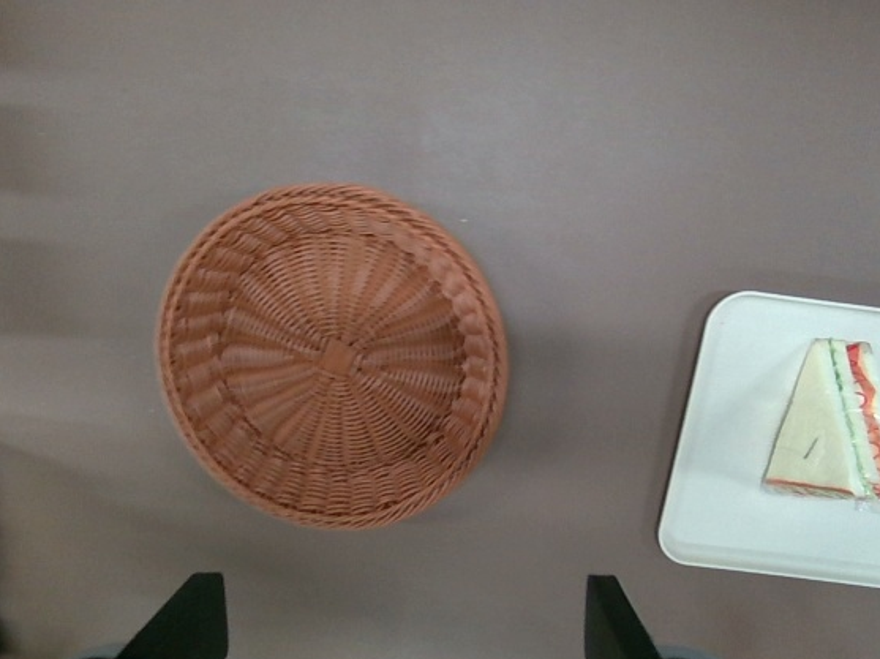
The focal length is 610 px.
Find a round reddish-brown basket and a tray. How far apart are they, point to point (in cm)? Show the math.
Round reddish-brown basket: pixel (330, 340), depth ≈ 54.2 cm
Tray: pixel (721, 522), depth ≈ 58.6 cm
Difference across the image ≈ 40.3 cm
Depth difference = 58.6 − 54.2 = 4.4 cm
Total distance = √(difference across the image² + depth difference²) = √(40.3² + 4.4²) = 40.5 cm
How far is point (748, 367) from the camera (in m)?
0.547
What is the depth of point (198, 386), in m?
0.534
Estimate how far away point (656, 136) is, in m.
0.504
